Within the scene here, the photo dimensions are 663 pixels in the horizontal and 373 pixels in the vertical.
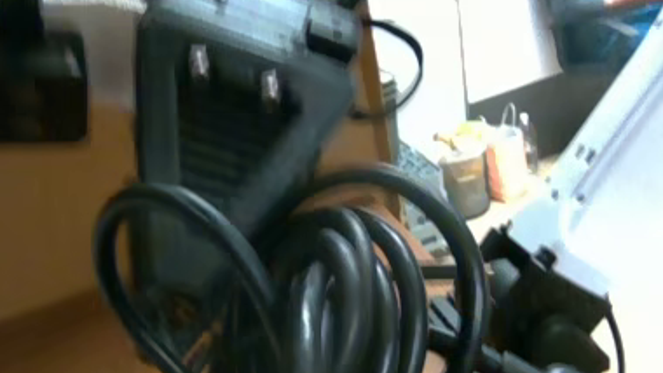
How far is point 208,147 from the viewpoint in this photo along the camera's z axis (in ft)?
0.53

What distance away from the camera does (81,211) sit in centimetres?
83.3

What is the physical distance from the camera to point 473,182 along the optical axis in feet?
8.07

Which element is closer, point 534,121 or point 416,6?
point 416,6

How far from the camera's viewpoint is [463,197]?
8.123 feet

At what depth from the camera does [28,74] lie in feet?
0.62

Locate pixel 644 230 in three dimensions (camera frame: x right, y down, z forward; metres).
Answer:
(0.188, 0.027, 0.343)

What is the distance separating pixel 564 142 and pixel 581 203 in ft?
8.55

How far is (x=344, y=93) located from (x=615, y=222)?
0.24m

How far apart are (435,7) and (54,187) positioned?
1967mm

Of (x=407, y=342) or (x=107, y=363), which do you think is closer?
(x=407, y=342)

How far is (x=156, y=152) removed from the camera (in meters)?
0.15

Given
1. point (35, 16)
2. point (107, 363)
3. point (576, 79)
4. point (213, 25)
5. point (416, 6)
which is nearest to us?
point (213, 25)

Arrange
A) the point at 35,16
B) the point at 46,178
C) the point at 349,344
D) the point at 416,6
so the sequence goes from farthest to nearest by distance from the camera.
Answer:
1. the point at 416,6
2. the point at 46,178
3. the point at 35,16
4. the point at 349,344

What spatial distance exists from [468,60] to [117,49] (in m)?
2.48

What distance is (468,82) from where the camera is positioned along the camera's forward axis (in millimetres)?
2574

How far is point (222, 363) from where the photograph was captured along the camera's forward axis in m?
0.13

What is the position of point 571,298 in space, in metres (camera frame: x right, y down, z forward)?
(0.144, 0.068, 0.340)

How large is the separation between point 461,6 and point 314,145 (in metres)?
2.47

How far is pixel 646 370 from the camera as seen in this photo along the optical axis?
1.54 metres

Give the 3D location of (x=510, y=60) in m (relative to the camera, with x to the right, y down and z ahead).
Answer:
(0.789, -0.554, 2.577)

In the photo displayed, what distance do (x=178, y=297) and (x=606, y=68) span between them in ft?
8.41

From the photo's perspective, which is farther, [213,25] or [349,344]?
[213,25]
